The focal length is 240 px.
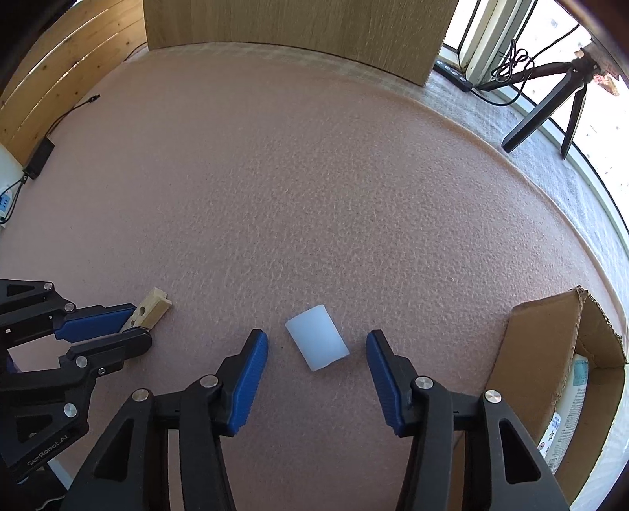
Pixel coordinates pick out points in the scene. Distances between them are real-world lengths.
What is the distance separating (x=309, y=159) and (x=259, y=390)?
0.148 m

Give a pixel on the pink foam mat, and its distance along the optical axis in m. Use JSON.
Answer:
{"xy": [315, 189], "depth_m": 0.148}

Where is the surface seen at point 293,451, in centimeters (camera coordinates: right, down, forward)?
(-1.2, 9.9, 10.8)

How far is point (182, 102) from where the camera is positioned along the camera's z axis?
176 mm

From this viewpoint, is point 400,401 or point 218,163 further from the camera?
point 218,163

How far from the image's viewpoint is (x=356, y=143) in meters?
0.159

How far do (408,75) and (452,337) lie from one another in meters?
0.266

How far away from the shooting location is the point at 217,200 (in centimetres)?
14.5

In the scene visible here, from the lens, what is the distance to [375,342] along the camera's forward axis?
0.104 metres

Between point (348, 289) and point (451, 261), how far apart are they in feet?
0.230

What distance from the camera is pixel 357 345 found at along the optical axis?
124 millimetres

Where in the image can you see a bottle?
[570, 409]

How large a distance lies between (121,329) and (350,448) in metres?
0.155

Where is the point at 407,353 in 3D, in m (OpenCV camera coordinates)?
(0.051, 0.045, 0.123)

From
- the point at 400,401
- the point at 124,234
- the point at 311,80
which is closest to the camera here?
the point at 400,401

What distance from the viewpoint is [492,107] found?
0.198m

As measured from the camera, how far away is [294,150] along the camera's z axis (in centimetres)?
15.6

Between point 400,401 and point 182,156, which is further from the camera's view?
point 182,156

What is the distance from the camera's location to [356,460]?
0.107 meters
